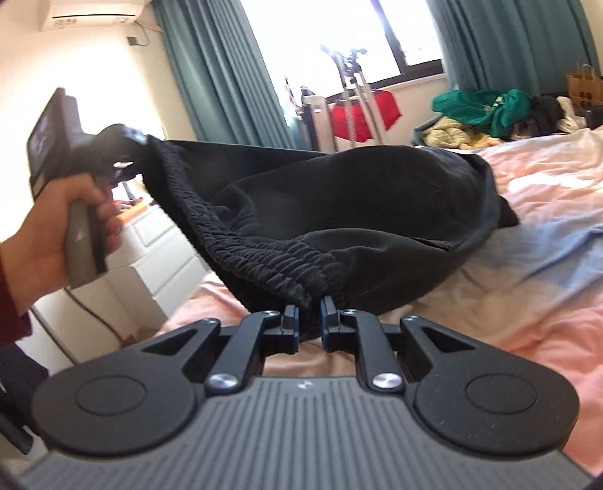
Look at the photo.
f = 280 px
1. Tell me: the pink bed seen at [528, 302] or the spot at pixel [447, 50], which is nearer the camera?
pink bed seen at [528, 302]
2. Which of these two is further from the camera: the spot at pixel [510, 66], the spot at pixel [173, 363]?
spot at pixel [510, 66]
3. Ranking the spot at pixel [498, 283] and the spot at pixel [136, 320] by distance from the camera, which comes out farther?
spot at pixel [136, 320]
